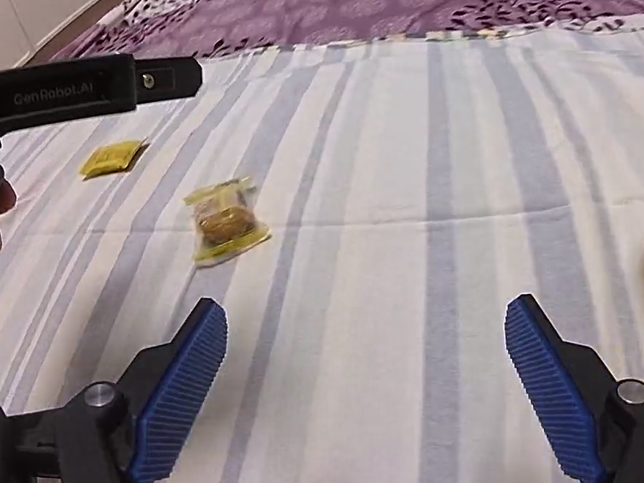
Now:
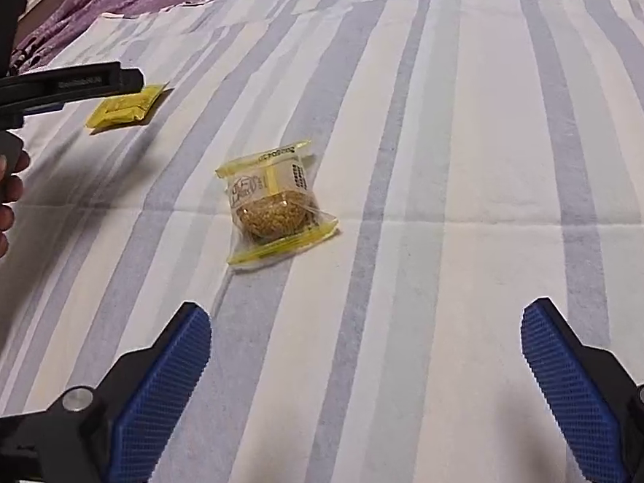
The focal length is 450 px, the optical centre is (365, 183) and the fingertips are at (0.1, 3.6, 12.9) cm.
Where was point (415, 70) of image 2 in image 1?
[334, 120]
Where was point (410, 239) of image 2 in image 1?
[319, 238]
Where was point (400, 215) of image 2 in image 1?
[312, 223]
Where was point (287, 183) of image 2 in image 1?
[233, 202]
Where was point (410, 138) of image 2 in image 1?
[324, 171]
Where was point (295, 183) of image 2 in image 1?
[239, 202]
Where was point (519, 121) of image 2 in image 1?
[405, 153]
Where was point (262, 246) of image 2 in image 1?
[216, 246]
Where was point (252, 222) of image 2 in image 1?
[209, 231]
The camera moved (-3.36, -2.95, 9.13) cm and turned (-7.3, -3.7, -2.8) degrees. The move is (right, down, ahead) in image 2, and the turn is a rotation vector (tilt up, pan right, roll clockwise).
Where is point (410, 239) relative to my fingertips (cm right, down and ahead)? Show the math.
Match in image 1: (319, 238)
Lens distortion: small
Corrected for the turn = (319, 238) rotated by (7.3, 3.7, 2.8) degrees = (347, 179)
Parallax in x = 347 - 410 = -63 px
Pixels from centre = 347 - 365 = -18 px
Depth = (focal length * move right - pixels from centre * move ahead) / parallax = (450 * (-3.36) - (-18) * 9.13) / (-63) = (-1512 - (-164.34)) / (-63) = -1347.66 / (-63) = 21.4 cm
Right of the camera = (x - centre x) * depth / focal length = (410 - 365) * 21.4 / 450 = 2.1 cm
Down from the camera = (y - centre y) * depth / focal length = (239 - 183) * 21.4 / 450 = 2.7 cm
Offset = (right, down, depth) - fingertips = (2.1, 2.7, 21.4) - (0.1, 3.6, 12.9) = (2.0, -0.9, 8.5) cm
Would closing now pinch that exact spot? no
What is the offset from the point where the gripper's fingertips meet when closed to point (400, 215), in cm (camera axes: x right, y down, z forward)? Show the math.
Match in image 1: (312, 223)
Lens distortion: small
Corrected for the turn = (312, 223) rotated by (7.3, 3.7, 2.8) degrees = (341, 164)
Parallax in x = 341 - 400 = -59 px
Pixels from centre = 341 - 365 = -24 px
Depth = (focal length * move right - pixels from centre * move ahead) / parallax = (450 * (-3.36) - (-24) * 9.13) / (-59) = (-1512 - (-219.12)) / (-59) = -1292.88 / (-59) = 21.9 cm
Right of the camera = (x - centre x) * depth / focal length = (400 - 365) * 21.9 / 450 = 1.7 cm
Down from the camera = (y - centre y) * depth / focal length = (215 - 183) * 21.9 / 450 = 1.6 cm
Offset = (right, down, depth) - fingertips = (1.7, 1.6, 21.9) - (0.1, 3.6, 12.9) = (1.6, -2.0, 9.0) cm
Would closing now pinch that exact spot? no
